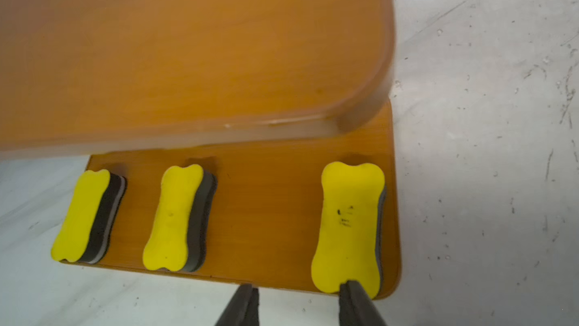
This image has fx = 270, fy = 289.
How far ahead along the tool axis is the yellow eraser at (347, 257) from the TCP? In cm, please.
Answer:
about 4.6 cm
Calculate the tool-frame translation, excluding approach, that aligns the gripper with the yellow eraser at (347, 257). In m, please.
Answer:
right 0.028 m, then down 0.033 m
